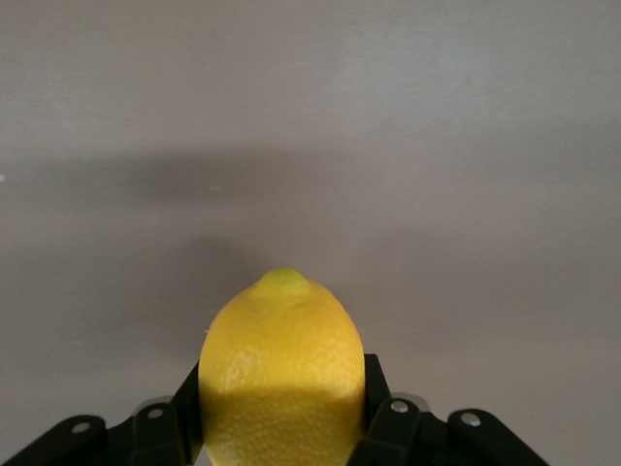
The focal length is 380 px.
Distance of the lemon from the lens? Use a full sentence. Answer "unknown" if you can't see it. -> The lemon sits 11.2 cm from the camera.
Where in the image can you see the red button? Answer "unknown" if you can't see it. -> unknown
